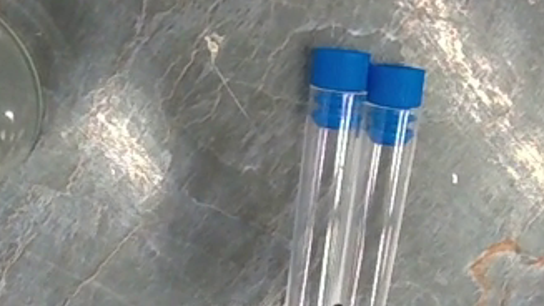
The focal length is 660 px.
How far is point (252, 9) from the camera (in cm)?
14.7
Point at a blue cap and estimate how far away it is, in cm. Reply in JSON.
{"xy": [340, 69], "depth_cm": 14.3}
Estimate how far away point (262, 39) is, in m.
0.149
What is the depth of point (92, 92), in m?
0.152
